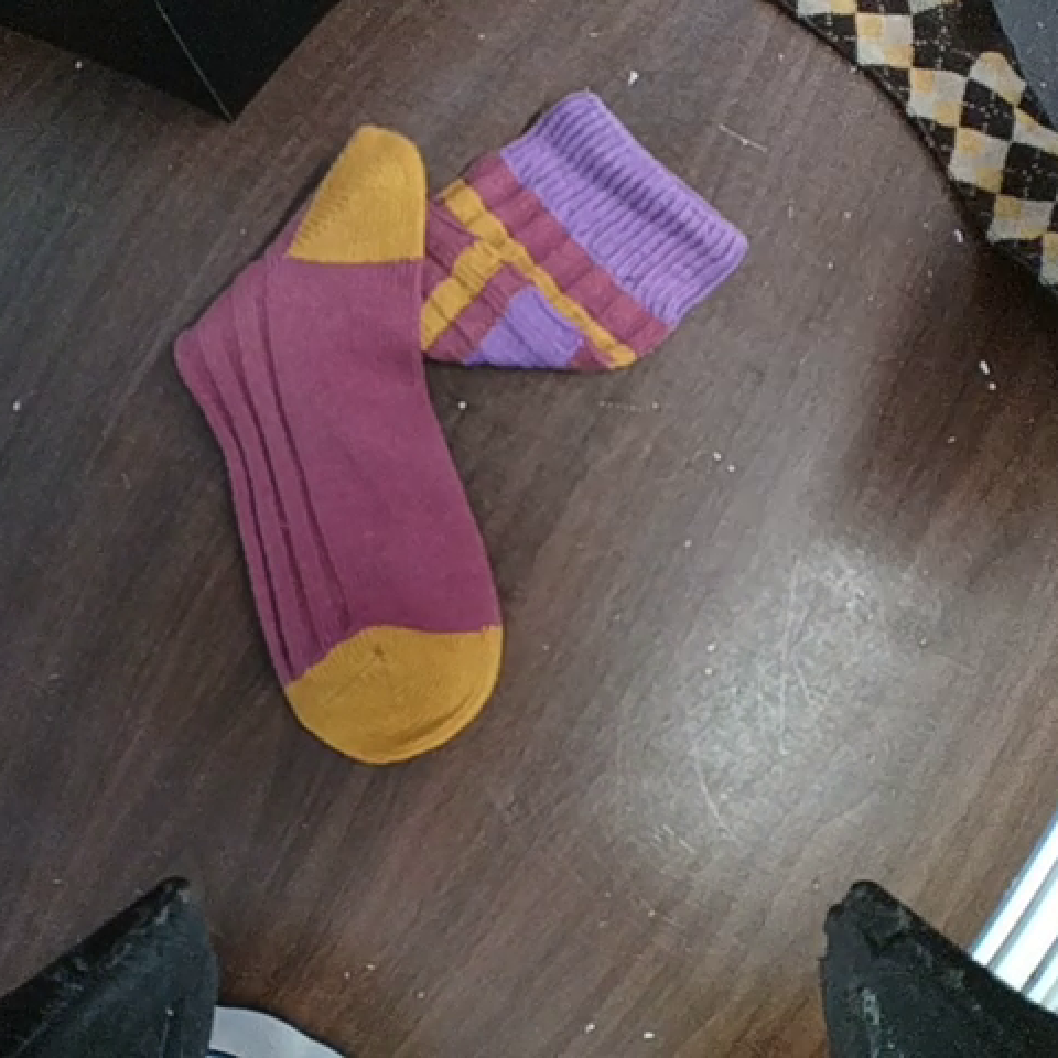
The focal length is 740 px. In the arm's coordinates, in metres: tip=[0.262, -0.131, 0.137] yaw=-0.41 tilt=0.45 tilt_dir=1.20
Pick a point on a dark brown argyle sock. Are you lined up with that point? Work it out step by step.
Dark brown argyle sock: pixel (1043, 199)
Where the gripper would land: (526, 736)
Gap right in the picture ≈ 0.202 m
Gap up in the picture ≈ 0.191 m
Picture right, in the arm's axes = (cos(yaw), sin(yaw)) = (cos(-0.41), sin(-0.41)) = (0.917, -0.399)
Picture up, in the arm's axes = (-sin(yaw), cos(yaw)) = (0.399, 0.917)
Move = gap right * picture right + gap up * picture up = 0.202 * (0.917, -0.399) + 0.191 * (0.399, 0.917) = (0.261, 0.095) m
New position = tip + move = (0.262, -0.131) + (0.261, 0.095) = (0.523, -0.036) m
Distance to move = sqrt(0.261^2 + 0.095^2) = 0.278 m
Lined up (within 0.02 m)? 0.278 >= 0.02, so no
